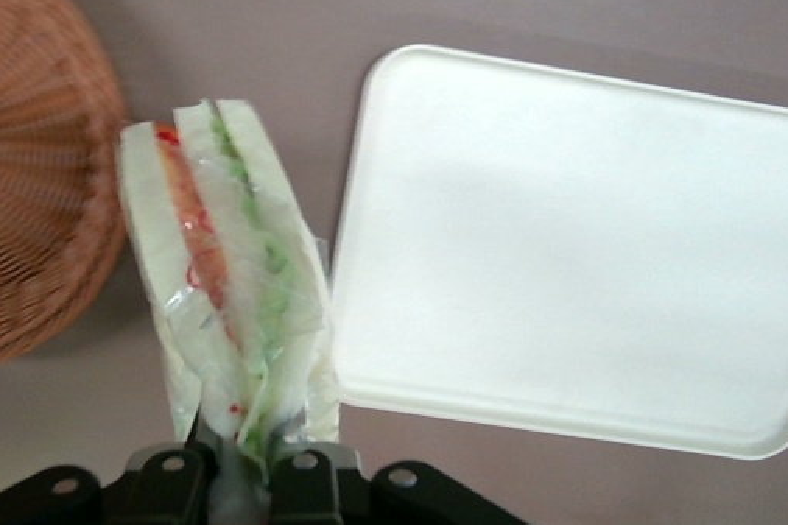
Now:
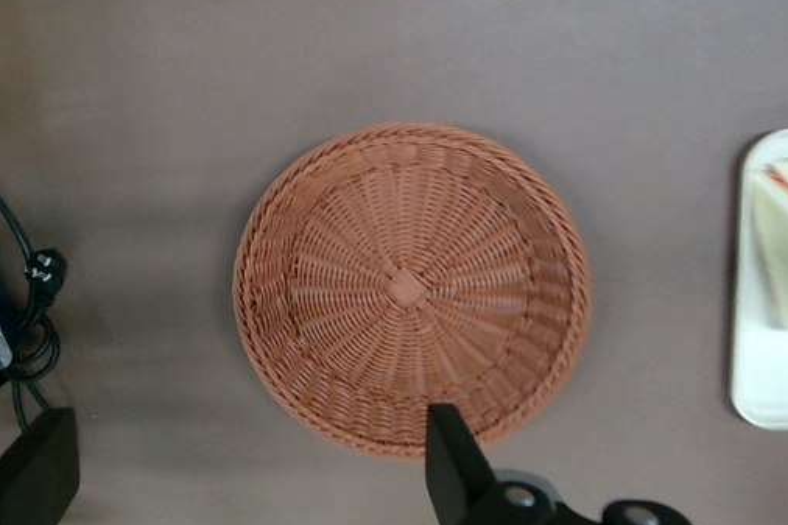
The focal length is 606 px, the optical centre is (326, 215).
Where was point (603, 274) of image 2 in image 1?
hidden
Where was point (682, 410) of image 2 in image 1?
hidden
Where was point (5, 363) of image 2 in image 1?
out of view
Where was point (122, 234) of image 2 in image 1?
out of view
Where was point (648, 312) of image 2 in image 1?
hidden
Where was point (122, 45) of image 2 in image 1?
out of view
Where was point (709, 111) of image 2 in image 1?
[340, 2]
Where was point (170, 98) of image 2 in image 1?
out of view
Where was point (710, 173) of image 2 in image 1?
[331, 84]
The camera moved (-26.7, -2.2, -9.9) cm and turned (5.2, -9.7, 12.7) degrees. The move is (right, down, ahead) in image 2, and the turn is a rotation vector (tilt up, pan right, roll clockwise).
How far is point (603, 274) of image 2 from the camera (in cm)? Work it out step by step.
In image 1: hidden, so can't triangulate
Depth ≈ 53.3 cm
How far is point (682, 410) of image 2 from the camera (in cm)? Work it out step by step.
In image 1: hidden, so can't triangulate
Depth ≈ 55.0 cm
